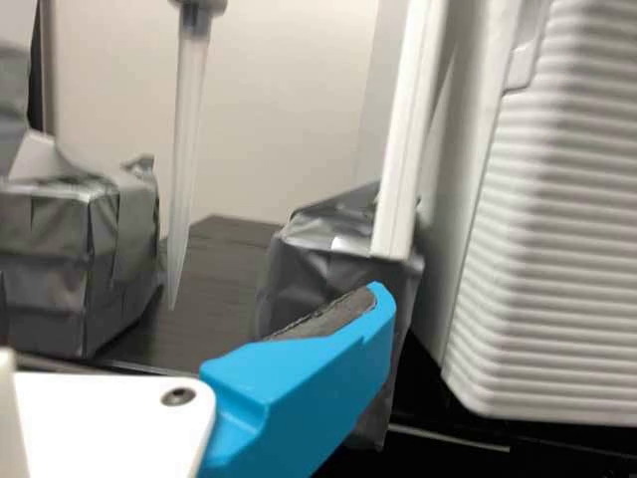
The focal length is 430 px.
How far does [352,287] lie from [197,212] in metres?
0.605

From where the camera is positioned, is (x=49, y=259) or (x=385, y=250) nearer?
(x=385, y=250)

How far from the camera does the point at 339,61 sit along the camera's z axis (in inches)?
26.99

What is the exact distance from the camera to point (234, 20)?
707mm

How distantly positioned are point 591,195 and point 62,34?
0.857 meters

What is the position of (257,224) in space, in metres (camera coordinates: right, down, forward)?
(-0.103, -0.026, 0.735)

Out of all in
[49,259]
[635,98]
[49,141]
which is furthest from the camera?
[49,141]

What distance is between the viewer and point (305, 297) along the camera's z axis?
241 mm

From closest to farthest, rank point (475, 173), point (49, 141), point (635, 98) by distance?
point (635, 98)
point (475, 173)
point (49, 141)

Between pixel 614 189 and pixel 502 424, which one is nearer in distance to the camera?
pixel 614 189

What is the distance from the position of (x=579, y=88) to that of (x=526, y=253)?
2.94 inches

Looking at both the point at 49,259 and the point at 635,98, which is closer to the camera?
the point at 635,98

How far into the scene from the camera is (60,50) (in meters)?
0.760

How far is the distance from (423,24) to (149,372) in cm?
27.1

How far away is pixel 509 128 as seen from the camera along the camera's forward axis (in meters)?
0.212

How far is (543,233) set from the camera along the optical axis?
0.661 ft

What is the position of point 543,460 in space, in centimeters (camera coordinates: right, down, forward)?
(14.4, 14.1, 28.1)

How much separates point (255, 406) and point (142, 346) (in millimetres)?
291

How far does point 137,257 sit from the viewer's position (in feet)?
1.102

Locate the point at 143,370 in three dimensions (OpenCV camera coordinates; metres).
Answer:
(-0.119, 0.089, 0.298)

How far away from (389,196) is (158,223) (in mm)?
230

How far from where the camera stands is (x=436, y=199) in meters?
0.287

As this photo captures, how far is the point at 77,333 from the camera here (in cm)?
29.0
